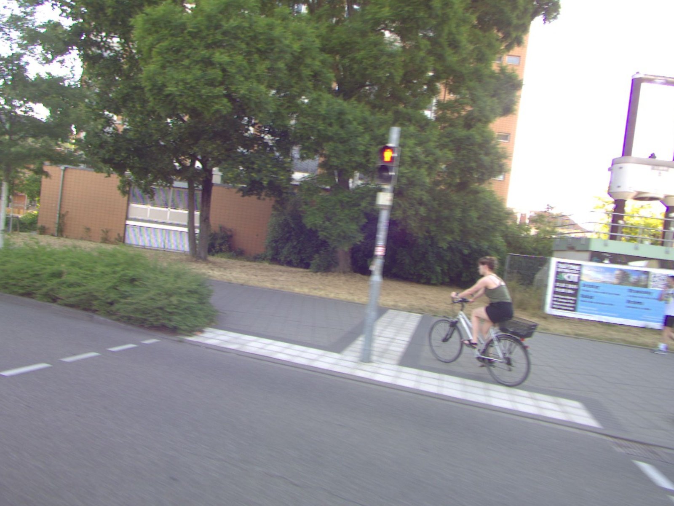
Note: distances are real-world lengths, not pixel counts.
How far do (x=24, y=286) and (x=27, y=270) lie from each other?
12.8 inches

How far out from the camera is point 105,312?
6.93 m

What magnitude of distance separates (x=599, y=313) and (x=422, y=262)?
335 inches

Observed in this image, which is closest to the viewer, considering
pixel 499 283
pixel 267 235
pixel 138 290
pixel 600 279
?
pixel 499 283

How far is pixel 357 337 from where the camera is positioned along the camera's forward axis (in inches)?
319

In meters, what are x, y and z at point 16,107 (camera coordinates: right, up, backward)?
(-6.43, 2.80, -8.03)

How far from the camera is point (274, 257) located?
1008 inches

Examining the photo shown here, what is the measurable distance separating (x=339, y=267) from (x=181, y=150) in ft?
26.5

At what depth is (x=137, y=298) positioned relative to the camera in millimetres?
6786

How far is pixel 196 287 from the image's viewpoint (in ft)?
23.7

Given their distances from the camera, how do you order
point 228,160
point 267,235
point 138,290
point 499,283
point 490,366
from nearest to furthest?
point 499,283 → point 490,366 → point 138,290 → point 228,160 → point 267,235

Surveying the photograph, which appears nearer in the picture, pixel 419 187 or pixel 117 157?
pixel 419 187

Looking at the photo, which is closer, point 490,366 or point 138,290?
point 490,366

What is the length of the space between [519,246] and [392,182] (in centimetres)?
2019

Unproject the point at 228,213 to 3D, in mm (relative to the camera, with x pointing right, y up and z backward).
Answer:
(-7451, 2613, -28065)

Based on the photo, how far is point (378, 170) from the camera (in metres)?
6.24

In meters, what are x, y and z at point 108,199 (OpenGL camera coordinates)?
(-15.97, 3.57, -28.15)

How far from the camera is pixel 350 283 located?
16689mm

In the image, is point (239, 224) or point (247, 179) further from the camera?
point (239, 224)

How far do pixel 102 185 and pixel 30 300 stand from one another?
23.9 meters

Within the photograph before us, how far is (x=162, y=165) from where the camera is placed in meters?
15.6

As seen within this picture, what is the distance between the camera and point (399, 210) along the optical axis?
1339 centimetres

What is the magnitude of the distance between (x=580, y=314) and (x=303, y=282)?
29.9 feet
